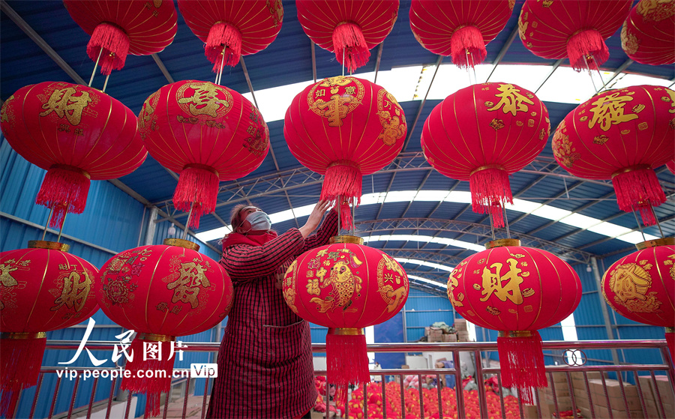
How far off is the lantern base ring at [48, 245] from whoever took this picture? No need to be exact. 190 cm.
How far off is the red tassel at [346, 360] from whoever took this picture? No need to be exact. 164 cm.
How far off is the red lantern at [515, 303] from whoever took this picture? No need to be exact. 162 cm.
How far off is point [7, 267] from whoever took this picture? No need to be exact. 173 cm.
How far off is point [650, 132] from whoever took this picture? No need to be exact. 183 cm.
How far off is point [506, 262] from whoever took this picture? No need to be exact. 168 cm.
